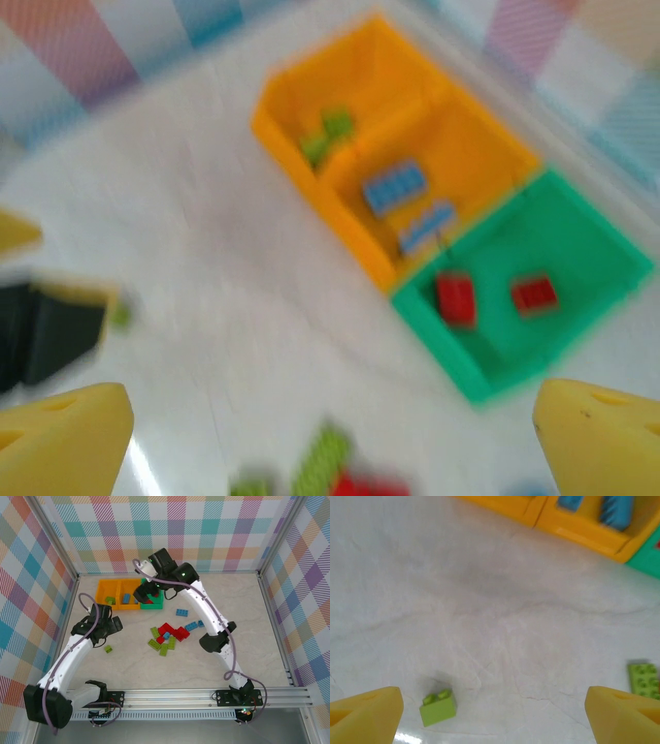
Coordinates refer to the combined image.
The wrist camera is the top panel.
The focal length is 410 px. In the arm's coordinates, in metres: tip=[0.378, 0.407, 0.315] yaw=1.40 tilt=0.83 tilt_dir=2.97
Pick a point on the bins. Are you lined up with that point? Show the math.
Bins: at (321, 202)
Where the gripper would land if lowered vertically: (332, 407)
Offset right in the image ≈ -0.008 m
Offset up in the image ≈ 0.190 m
Image right, in the arm's axes = (cos(yaw), sin(yaw)) = (cos(1.40), sin(1.40)) = (0.170, 0.985)
Image up, in the arm's axes = (-sin(yaw), cos(yaw)) = (-0.985, 0.170)
Move = offset right × image right + offset up × image up = -0.008 × (0.170, 0.985) + 0.190 × (-0.985, 0.170) = (-0.189, 0.024) m
Target = tip + move = (0.378, 0.407) + (-0.189, 0.024) = (0.189, 0.431) m
Distance to move = √((-0.189)² + 0.024²) = 0.191 m
Lined up (within 0.02 m)? 0.191 ≥ 0.02, so no
